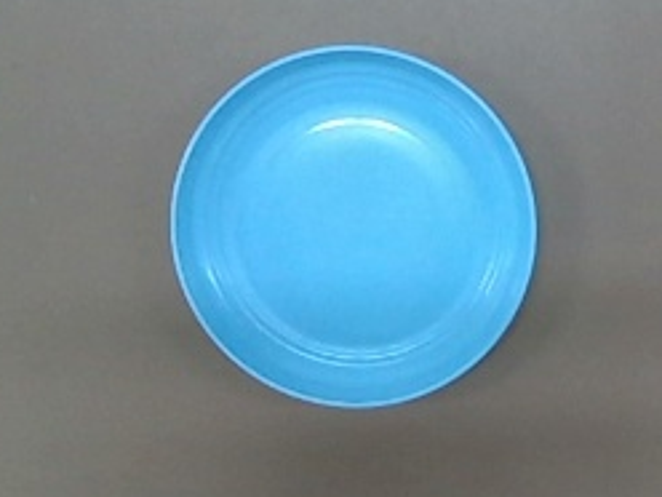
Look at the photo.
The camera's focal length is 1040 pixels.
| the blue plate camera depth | 574 mm |
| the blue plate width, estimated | 196 mm |
